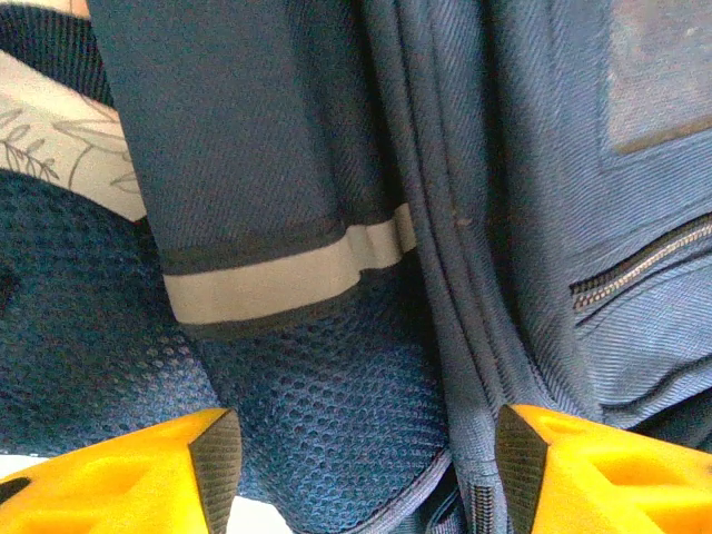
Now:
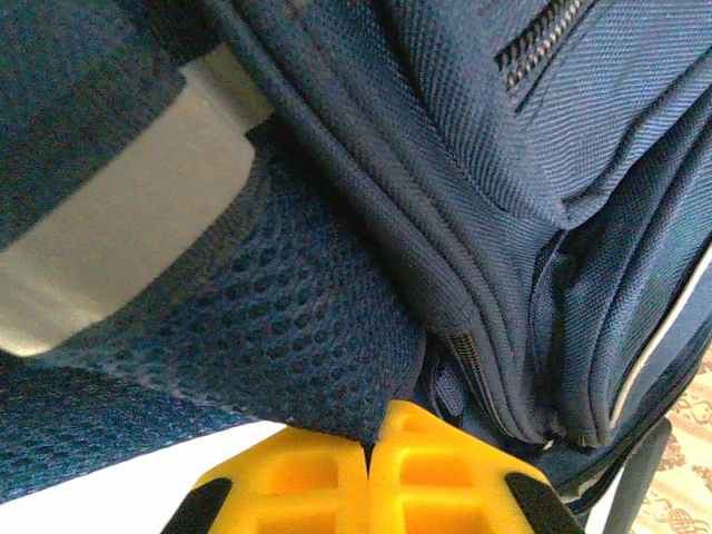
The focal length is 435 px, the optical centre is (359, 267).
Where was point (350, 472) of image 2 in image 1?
moved
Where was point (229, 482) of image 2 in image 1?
on the gripper
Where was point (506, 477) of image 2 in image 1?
on the gripper
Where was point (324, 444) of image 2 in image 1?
moved
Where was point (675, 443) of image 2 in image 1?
out of view
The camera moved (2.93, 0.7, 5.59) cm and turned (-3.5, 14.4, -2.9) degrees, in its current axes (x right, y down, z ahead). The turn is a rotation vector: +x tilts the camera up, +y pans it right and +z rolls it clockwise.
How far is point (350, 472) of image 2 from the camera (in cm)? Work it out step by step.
Same point in image 1: it moved, so can't triangulate
Depth ≈ 6.4 cm
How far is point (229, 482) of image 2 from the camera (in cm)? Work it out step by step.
Same point in image 1: it moves with the camera, so can't triangulate
Depth ≈ 6.2 cm
